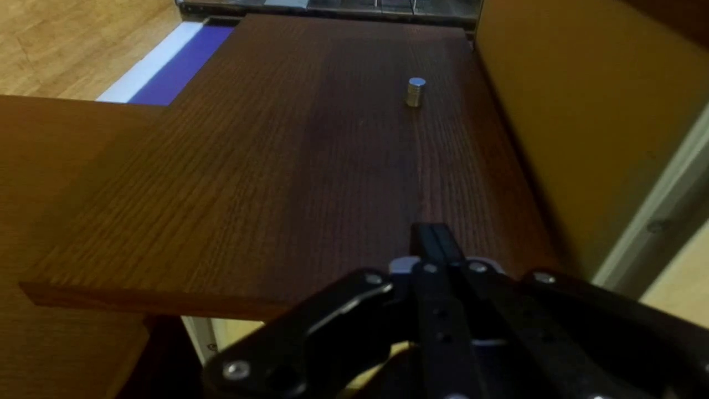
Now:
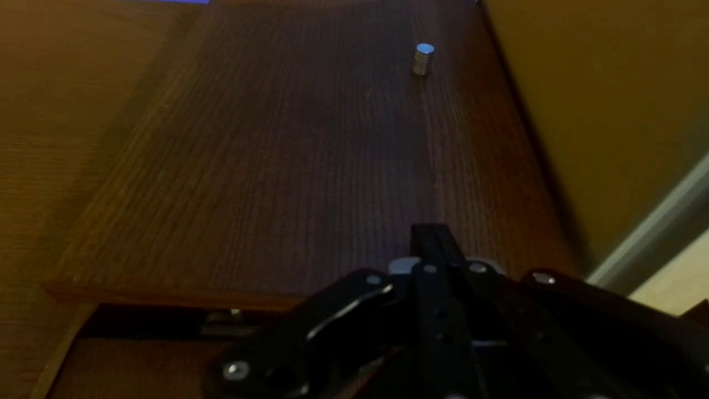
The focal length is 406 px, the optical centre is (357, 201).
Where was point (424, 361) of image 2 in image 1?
on the gripper
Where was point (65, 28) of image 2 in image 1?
[112, 135]
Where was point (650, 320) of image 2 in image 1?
on the gripper
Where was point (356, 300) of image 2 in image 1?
on the gripper
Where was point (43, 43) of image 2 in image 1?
[94, 149]
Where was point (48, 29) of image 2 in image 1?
[99, 136]
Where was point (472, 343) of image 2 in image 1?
on the gripper
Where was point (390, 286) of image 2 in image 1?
on the gripper
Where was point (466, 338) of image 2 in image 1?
on the gripper
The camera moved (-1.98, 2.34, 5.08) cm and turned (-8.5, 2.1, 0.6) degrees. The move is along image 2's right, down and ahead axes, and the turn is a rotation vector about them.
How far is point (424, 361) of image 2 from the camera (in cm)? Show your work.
In image 1: it moves with the camera, so can't triangulate
Estimated depth ≈ 8.0 cm
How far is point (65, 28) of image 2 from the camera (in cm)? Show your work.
In image 1: (112, 135)
Lens distortion: small
Without the rotation = (112, 135) rotated by (8.5, -2.1, -0.6) degrees = (81, 72)
Shift in y = 72 − 28 = 44 px
Pixels from centre = 72 − 201 = -129 px
Depth = (focal length × move down − pixels from centre × move ahead) ÷ shift = (406 × 2.34 − (-129) × 5.08) ÷ 44 = (950.04 − (-655.32)) ÷ 44 = 1605.36 ÷ 44 = 36.5 cm
